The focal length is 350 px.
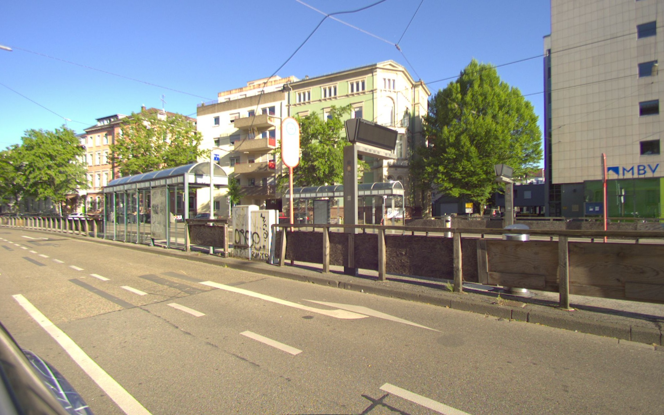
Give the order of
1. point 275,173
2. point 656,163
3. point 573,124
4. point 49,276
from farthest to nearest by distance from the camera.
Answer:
point 275,173, point 573,124, point 656,163, point 49,276

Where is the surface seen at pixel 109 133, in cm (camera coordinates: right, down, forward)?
(-3655, -1186, 5789)

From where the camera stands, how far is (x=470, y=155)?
28175 mm

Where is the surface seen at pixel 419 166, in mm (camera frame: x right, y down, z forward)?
(8861, -3676, 33068)

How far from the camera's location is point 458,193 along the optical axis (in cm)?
3031

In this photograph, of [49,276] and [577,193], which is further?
[577,193]

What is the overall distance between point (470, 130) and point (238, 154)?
2805 centimetres

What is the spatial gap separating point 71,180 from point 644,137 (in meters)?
71.4

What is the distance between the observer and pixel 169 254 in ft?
36.4

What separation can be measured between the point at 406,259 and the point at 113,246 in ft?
43.7

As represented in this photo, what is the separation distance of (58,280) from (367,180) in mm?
30446

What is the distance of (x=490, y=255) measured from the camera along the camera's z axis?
5.23m

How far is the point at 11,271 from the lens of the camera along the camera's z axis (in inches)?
350

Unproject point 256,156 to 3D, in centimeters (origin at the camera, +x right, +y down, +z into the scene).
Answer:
(-880, -598, 4287)

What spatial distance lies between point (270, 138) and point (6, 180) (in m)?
52.4

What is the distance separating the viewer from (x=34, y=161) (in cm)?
5052

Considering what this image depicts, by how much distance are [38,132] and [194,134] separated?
26.5 meters

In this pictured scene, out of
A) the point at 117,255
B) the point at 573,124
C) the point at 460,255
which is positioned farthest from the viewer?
the point at 573,124

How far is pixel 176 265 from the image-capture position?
9398 mm

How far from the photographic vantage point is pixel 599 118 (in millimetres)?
31387

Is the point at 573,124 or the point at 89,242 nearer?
the point at 89,242

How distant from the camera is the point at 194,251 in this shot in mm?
11573

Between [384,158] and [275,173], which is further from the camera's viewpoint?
[275,173]
